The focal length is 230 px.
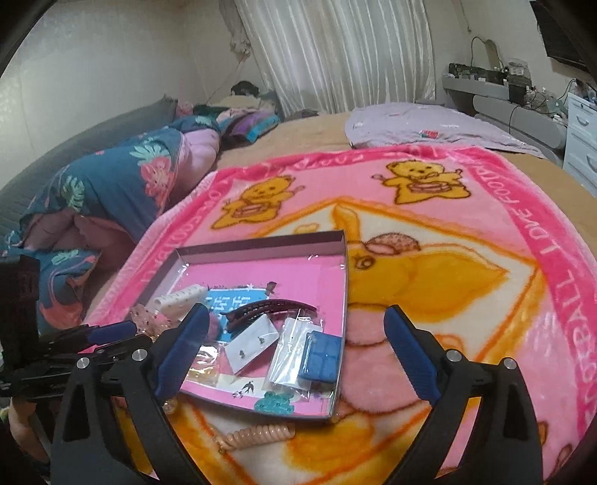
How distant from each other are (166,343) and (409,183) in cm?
47.5

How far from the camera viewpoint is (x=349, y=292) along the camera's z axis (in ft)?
0.861

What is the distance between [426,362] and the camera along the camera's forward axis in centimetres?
6.7

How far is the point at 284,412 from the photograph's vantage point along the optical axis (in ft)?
0.538

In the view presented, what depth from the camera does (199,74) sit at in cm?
205.0

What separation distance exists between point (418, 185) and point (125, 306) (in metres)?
0.634

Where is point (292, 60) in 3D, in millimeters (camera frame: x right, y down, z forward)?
(-41, -2048, 1934)

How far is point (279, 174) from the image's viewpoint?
605 mm

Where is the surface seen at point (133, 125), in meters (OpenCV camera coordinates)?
(-1.244, -0.913, 1.231)

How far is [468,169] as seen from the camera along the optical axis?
1.335ft

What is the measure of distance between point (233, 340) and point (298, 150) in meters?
0.751

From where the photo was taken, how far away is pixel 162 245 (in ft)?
1.588

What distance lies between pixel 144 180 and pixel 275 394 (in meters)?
0.581

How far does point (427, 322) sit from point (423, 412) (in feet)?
0.310

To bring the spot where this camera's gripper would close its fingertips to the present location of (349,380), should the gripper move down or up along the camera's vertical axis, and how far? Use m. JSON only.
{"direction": "down", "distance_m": 0.088}

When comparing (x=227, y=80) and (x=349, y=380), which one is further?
(x=227, y=80)

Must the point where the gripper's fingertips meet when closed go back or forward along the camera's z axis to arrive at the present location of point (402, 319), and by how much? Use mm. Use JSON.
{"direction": "back", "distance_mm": 34}

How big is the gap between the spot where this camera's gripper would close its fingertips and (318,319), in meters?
0.118

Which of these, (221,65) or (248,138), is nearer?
(248,138)

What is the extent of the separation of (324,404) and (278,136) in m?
1.199

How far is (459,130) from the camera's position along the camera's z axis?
1.983ft

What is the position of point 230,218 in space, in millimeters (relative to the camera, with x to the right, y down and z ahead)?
(-145, -60, 488)

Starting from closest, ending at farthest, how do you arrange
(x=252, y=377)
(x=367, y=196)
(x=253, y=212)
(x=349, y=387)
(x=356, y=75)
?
(x=349, y=387) < (x=252, y=377) < (x=367, y=196) < (x=253, y=212) < (x=356, y=75)

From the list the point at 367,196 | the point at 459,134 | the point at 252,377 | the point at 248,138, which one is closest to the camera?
the point at 252,377

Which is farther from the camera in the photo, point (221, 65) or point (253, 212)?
point (221, 65)

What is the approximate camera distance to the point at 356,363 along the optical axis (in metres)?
0.192

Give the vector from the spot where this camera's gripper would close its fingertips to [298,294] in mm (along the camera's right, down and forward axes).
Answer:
(2, 24, 145)
